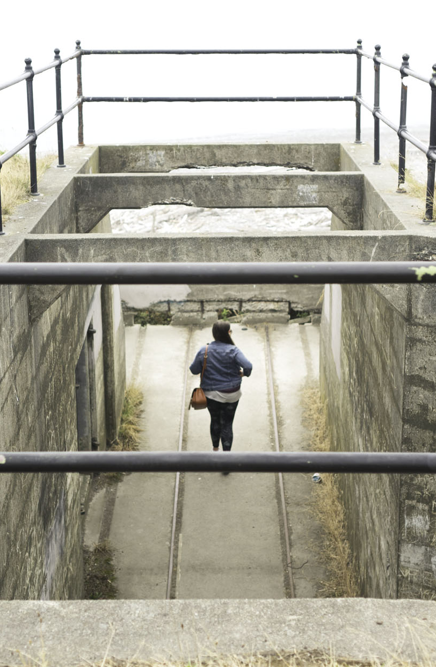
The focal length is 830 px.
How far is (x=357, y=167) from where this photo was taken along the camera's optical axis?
25.1 ft

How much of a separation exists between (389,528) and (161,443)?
5.16 meters

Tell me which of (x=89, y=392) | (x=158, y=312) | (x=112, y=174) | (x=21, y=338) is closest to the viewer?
(x=21, y=338)

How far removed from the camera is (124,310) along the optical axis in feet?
47.8

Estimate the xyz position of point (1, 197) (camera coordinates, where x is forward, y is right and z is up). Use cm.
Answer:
(578, -151, 95)

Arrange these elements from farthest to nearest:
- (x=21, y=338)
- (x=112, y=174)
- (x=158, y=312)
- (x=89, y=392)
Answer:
(x=158, y=312) → (x=89, y=392) → (x=112, y=174) → (x=21, y=338)

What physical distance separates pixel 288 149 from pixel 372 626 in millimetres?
7500

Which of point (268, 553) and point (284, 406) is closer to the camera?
point (268, 553)

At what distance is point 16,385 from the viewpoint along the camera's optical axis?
4833 millimetres

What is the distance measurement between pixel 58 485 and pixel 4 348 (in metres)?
2.36

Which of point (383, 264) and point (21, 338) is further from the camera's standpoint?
point (21, 338)

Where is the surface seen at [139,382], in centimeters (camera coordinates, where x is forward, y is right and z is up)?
(1214, -114, -71)

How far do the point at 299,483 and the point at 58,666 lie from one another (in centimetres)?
815

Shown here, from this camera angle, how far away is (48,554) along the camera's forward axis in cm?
595

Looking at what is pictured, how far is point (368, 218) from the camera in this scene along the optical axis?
6.95 metres

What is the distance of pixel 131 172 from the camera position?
9110 millimetres

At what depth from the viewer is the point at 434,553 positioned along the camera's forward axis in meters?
5.09

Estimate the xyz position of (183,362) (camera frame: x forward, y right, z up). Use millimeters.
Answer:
(12751, -521, -445)

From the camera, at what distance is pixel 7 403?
454 cm

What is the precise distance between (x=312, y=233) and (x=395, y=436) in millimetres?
1372

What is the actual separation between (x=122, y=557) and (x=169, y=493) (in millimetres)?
1282

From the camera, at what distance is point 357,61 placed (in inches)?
335

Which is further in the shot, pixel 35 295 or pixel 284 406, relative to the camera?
pixel 284 406
